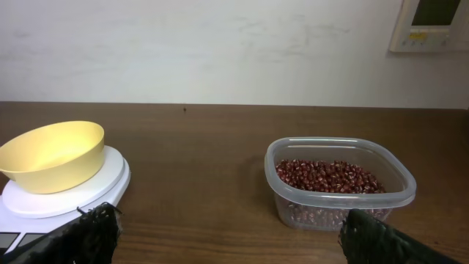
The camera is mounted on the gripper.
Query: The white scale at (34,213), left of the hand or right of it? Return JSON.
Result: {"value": "left"}
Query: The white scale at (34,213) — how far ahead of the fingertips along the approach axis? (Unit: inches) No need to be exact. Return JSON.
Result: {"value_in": 5}
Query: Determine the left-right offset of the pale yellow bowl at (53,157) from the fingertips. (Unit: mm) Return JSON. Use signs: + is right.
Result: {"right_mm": -264}
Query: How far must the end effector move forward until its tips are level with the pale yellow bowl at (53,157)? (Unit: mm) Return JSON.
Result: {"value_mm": 225}
